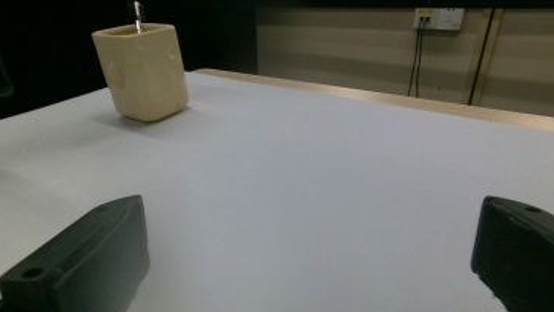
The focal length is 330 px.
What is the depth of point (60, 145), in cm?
39.8
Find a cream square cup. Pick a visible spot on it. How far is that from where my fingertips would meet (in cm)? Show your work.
Where the fingertips would meet: pixel (304, 203), depth: about 11.2 cm
Cream square cup: pixel (140, 57), depth: about 39.2 cm
Ahead = object depth - fingertip depth = 39.2 - 11.2 = 28.0 cm
Right of the fingertips: about -17.2 cm
Down from the fingertips: about -15.5 cm
Straight-line distance = sqrt(ahead^2 + right^2 + down^2) = sqrt(28.0^2 + (-17.2)^2 + (-15.5)^2) = 36.3 cm
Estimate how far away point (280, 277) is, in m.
0.21
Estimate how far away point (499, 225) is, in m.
0.08
